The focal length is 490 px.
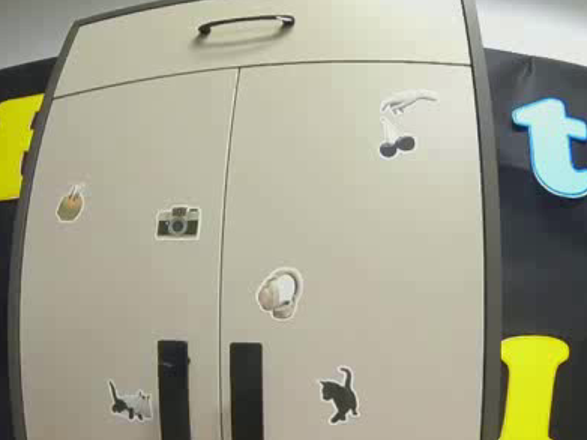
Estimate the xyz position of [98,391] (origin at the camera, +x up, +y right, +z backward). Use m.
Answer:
(-0.198, -0.221, -0.467)

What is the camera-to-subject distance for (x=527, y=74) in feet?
3.41

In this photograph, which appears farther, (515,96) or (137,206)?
(515,96)

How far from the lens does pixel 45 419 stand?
46.3 centimetres

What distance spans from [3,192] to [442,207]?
93.8cm

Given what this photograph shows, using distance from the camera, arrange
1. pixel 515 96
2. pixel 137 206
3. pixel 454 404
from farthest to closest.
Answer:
pixel 515 96 → pixel 137 206 → pixel 454 404

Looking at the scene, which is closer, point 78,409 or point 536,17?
point 78,409

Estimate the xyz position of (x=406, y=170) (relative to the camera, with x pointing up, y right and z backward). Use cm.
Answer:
(5.9, 11.1, -47.5)

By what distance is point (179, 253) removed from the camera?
48.5 cm

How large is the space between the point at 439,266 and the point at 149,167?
332 mm

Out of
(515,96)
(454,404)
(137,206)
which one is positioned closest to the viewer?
(454,404)

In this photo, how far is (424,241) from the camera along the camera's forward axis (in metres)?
0.45

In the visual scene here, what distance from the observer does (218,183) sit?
0.50 meters

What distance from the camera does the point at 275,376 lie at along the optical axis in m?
0.44

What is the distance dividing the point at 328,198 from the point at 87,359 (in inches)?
12.76

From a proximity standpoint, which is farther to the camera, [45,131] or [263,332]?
[45,131]

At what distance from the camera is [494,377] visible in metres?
0.41

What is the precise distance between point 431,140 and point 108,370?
1.432ft

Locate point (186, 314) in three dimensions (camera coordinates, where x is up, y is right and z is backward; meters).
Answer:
(-0.103, -0.108, -0.466)

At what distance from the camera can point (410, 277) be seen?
444 mm

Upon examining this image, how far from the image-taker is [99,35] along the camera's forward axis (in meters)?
0.61

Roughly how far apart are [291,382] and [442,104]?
0.36 m

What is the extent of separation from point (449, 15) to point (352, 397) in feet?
1.71
